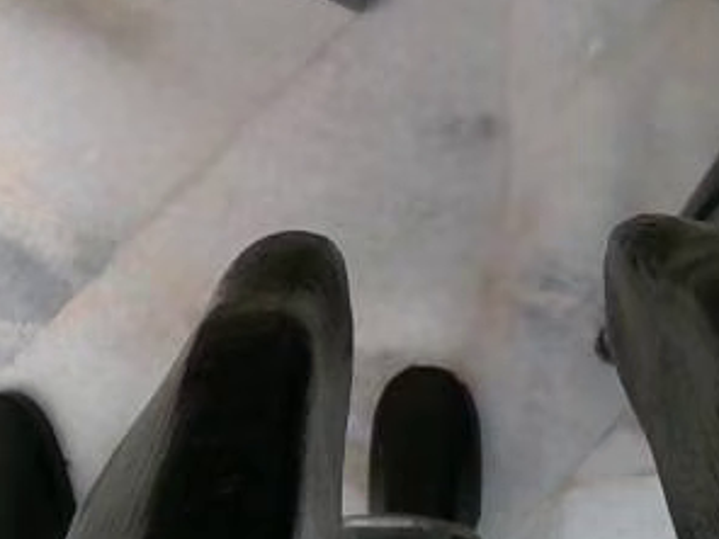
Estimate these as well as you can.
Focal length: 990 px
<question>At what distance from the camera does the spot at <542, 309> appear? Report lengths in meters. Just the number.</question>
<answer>0.660</answer>
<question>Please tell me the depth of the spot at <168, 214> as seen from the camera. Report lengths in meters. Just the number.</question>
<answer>0.685</answer>
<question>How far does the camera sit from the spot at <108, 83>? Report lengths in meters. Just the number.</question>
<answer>0.693</answer>
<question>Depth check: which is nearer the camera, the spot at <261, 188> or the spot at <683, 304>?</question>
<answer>spot at <683, 304></answer>
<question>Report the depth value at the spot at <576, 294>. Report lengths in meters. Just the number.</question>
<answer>0.658</answer>
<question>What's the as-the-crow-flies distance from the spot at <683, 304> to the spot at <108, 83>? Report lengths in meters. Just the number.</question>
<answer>0.659</answer>
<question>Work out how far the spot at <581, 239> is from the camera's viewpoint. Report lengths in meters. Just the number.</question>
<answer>0.658</answer>
